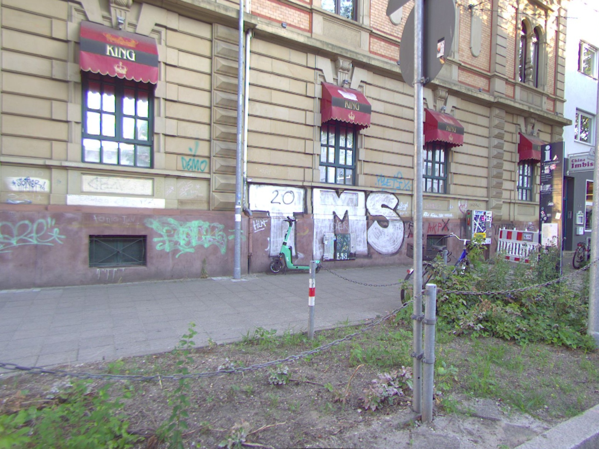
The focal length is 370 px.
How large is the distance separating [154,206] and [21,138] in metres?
2.18

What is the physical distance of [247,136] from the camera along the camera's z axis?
7.99 m

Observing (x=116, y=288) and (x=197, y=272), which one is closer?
(x=116, y=288)

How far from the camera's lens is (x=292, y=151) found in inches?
335

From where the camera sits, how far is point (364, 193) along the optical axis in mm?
9673

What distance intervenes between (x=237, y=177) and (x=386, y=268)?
418 cm

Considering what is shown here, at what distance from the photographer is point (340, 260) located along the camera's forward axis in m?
9.13

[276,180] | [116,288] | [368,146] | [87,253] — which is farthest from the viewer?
[368,146]

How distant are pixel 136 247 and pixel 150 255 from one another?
33cm

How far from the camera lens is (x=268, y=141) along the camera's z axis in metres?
8.21

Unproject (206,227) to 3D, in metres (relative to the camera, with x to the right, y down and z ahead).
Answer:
(-1.83, 0.06, 7.45)

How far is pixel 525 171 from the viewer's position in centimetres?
1330

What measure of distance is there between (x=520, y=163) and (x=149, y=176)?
1254 centimetres

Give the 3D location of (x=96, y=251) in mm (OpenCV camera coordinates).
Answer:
(-3590, 455, 6767)

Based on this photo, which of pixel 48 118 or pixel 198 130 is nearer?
pixel 48 118

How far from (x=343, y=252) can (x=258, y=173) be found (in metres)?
2.79

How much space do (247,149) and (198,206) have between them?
156 centimetres

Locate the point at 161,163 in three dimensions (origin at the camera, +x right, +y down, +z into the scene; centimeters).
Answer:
(-259, -110, 711)

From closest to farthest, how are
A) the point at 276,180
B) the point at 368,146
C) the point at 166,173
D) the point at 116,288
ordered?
1. the point at 116,288
2. the point at 166,173
3. the point at 276,180
4. the point at 368,146

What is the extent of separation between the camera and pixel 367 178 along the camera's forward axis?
31.4ft

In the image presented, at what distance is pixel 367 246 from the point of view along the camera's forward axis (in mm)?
9519

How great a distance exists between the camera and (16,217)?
19.8 ft

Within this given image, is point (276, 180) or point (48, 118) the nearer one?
point (48, 118)
